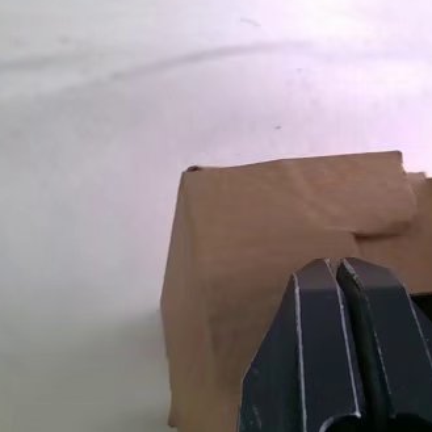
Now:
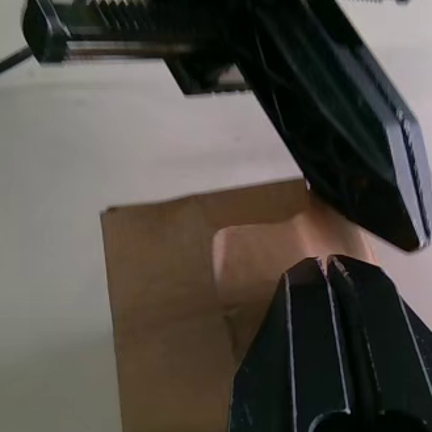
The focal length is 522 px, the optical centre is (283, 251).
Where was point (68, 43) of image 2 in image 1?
moved
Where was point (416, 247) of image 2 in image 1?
moved
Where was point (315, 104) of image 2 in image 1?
moved
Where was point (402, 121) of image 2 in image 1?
moved
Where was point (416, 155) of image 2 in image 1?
moved
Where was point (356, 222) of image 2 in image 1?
moved
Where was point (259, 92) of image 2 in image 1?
moved
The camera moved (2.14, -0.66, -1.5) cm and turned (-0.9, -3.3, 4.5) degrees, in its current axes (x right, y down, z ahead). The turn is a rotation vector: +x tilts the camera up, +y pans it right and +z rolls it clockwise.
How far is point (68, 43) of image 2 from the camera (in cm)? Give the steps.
Match in image 1: it moved, so can't triangulate
Depth by eye ~ 11.2 cm
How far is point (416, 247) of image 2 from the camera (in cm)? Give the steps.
Match in image 1: it moved, so can't triangulate
Depth by eye ~ 12.5 cm
